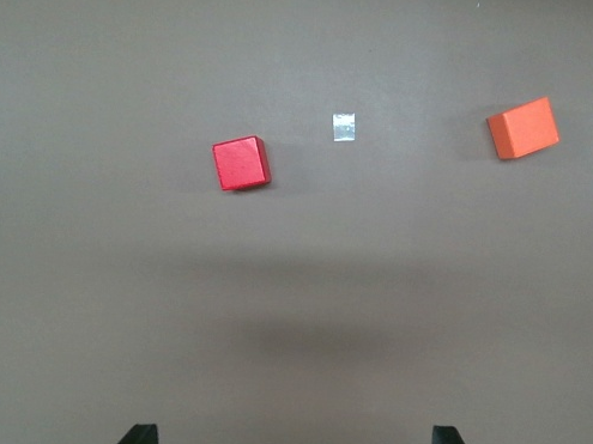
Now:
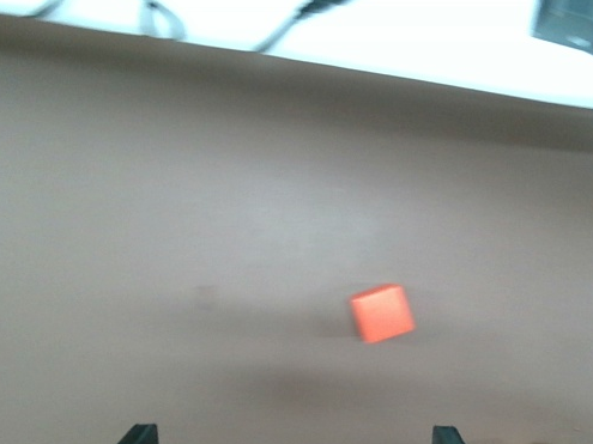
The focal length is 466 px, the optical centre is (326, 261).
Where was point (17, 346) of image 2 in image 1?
[170, 178]
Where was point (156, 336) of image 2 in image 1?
[301, 164]
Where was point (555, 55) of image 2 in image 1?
out of view
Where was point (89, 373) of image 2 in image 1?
[239, 202]
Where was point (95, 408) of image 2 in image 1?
[246, 235]
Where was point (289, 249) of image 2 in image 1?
[430, 69]
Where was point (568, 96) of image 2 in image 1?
out of view
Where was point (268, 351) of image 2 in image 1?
[410, 175]
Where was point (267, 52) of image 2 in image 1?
out of view
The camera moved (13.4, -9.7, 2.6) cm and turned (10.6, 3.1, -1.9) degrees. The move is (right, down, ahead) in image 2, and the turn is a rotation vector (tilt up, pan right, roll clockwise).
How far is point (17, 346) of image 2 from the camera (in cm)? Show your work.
In image 1: (170, 178)
Lens distortion: small
Without the rotation = (170, 178) rotated by (-10.6, -3.1, 1.9) degrees = (146, 259)
Shift in x = 146 − 17 = 129 px
Pixels from centre = 146 − 326 = -180 px
Depth = (focal length × move right − pixels from centre × move ahead) / shift = (466 × 13.4 − (-180) × 2.6) / 129 = (6244.4 − (-468)) / 129 = 6712.4 / 129 = 52.0 cm
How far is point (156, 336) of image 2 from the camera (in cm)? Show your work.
In image 1: (301, 164)
Lens distortion: small
Without the rotation = (301, 164) rotated by (-10.6, -3.1, 1.9) degrees = (278, 250)
Shift in x = 278 − 156 = 122 px
Pixels from centre = 278 − 326 = -48 px
Depth = (focal length × move right − pixels from centre × move ahead) / shift = (466 × 13.4 − (-48) × 2.6) / 122 = (6244.4 − (-124.8)) / 122 = 6369.2 / 122 = 52.2 cm
